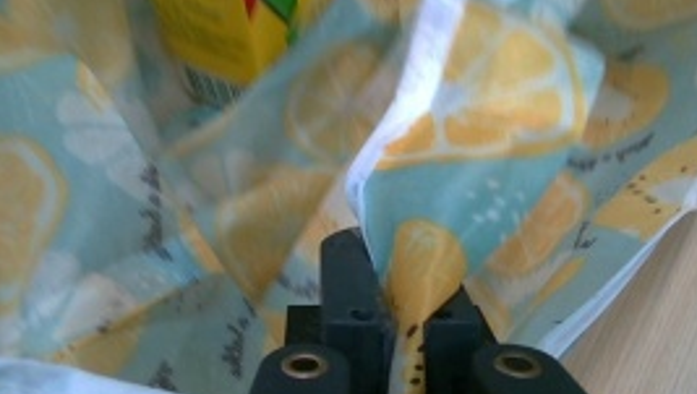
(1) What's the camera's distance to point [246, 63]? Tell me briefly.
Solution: The z-distance from the camera to point [246, 63] is 0.192 m.
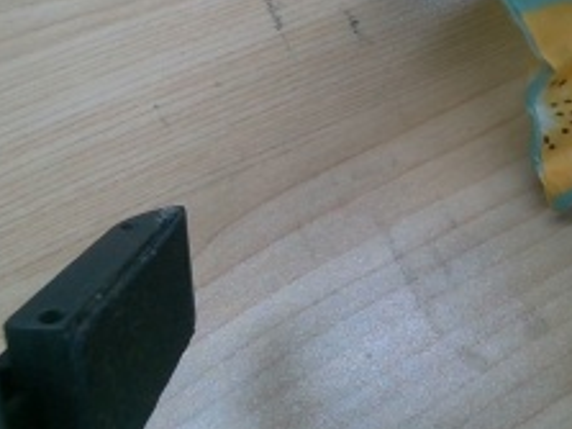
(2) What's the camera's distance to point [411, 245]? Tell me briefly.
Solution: The z-distance from the camera to point [411, 245] is 0.135 m.
